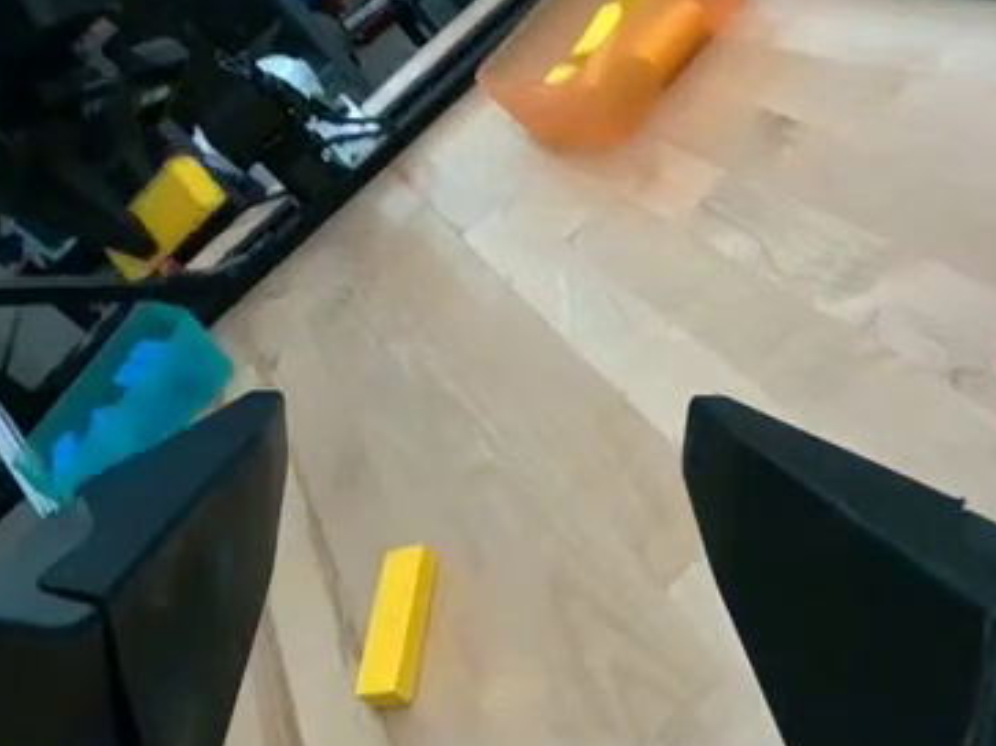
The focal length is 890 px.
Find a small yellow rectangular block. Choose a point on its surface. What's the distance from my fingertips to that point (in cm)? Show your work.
Where the fingertips would meet: at (498, 421), depth: about 10.9 cm
Small yellow rectangular block: at (388, 678), depth: about 41.0 cm
Forward = object depth - fingertip depth = 41.0 - 10.9 = 30.1 cm
Right of the fingertips: about -2.2 cm
Down from the fingertips: about 17.1 cm
Total distance = sqrt(forward^2 + right^2 + down^2) = sqrt(30.1^2 + (-2.2)^2 + 17.1^2) = 34.7 cm
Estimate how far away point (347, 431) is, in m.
0.597
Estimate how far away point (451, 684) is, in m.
0.405
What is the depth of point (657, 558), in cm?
38.2
